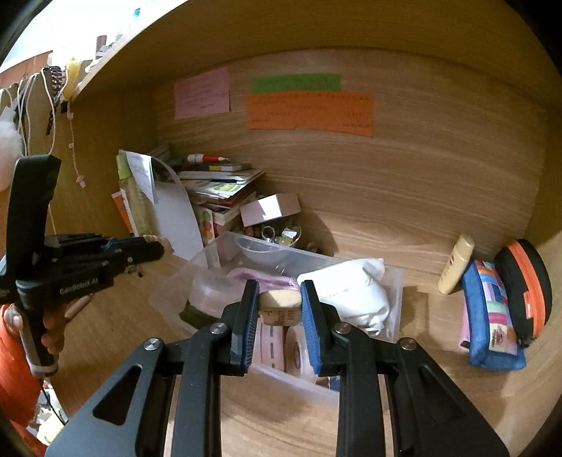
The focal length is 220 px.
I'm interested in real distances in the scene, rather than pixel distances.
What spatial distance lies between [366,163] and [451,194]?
142 millimetres

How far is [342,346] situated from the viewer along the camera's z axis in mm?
69

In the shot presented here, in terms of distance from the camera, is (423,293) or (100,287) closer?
(100,287)

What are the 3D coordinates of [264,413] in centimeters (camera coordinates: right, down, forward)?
(-1.3, 18.5, 16.5)

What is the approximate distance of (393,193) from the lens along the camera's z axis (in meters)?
0.288

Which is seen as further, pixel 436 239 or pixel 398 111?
pixel 436 239

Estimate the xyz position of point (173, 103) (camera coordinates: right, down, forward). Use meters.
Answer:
(-0.224, -0.279, 0.365)

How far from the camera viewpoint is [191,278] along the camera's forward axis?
0.881 ft

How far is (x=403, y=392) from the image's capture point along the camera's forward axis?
0.044 m

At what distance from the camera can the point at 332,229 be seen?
36.5 cm

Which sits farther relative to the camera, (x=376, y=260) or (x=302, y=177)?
(x=302, y=177)

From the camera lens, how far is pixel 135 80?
25.9 cm

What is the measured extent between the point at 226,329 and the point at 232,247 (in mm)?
269

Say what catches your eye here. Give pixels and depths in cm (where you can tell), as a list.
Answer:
- pink box (270, 207): 31.2 cm
- blue pencil case (492, 309)
- cream tube (455, 264): 24.1 cm
- black-orange round case (525, 292)
- small beige tube (281, 308): 11.3 cm
- white pouch (355, 292): 21.9 cm

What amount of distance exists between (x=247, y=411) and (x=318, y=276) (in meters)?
0.178

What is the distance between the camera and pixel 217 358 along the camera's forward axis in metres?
0.063

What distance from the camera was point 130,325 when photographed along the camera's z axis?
0.252 metres

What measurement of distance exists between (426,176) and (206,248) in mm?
332
